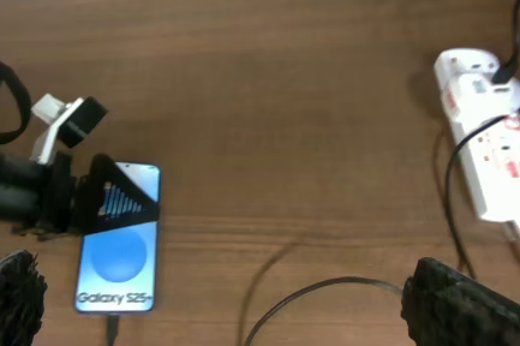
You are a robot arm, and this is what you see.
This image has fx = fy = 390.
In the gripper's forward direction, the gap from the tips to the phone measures 238 mm.
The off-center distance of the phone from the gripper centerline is 116 mm to the left.
